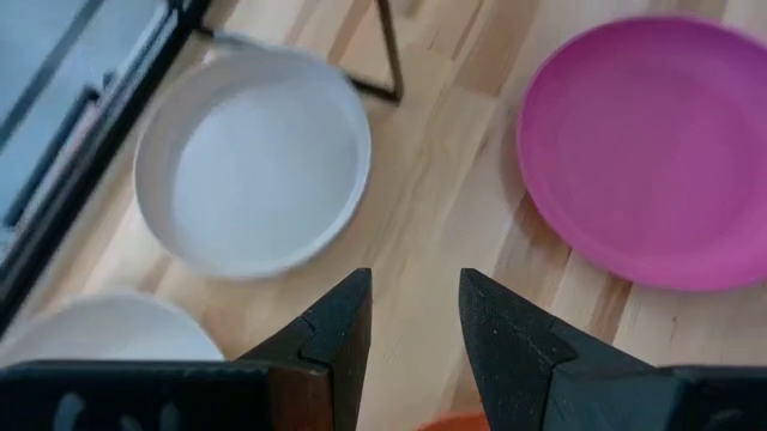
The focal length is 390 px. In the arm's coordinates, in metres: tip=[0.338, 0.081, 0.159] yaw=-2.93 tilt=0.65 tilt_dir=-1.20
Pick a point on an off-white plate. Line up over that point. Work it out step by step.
Off-white plate: at (252, 169)
Spot straight below the gripper: (431, 316)
Error right in the image: about -0.139 m
Error up in the image: about 0.115 m
Image right, in the arm's axes = (cos(yaw), sin(yaw)) = (cos(-2.93), sin(-2.93)) = (-0.978, -0.210)
Image up, in the arm's axes = (-sin(yaw), cos(yaw)) = (0.210, -0.978)
Move = error right * image right + error up * image up = -0.139 * (-0.978, -0.210) + 0.115 * (0.210, -0.978) = (0.160, -0.083) m
Goal = tip + move = (0.338, 0.081) + (0.160, -0.083) = (0.498, -0.002) m
Length of the move = sqrt(0.160^2 + (-0.083)^2) = 0.180 m
Already lined up (within 0.02 m)? 0.180 >= 0.02, so no
